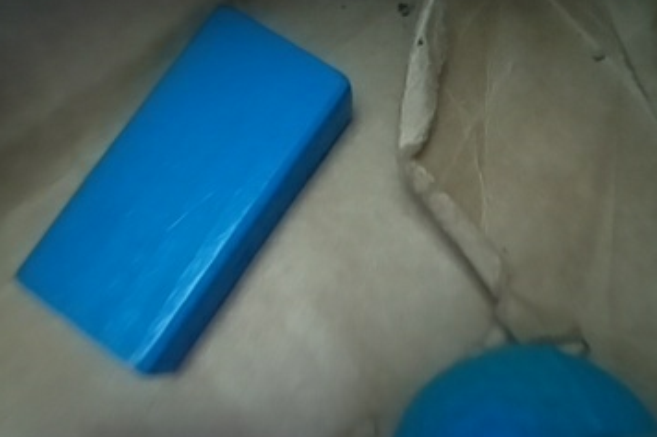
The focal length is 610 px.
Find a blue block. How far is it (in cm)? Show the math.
Location: (165, 224)
Edge pixels: (87, 335), (290, 43)
Span in the image = √((290 - 87)² + (335 - 43)²) = 356 px
Real span ≈ 6.2 cm
Distance from the camera = focal length · real span / span in the image = 610 · 6.2 / 356 = 10.6 cm
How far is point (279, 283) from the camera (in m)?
0.116
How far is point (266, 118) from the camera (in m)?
0.106
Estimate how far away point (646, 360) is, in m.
0.113
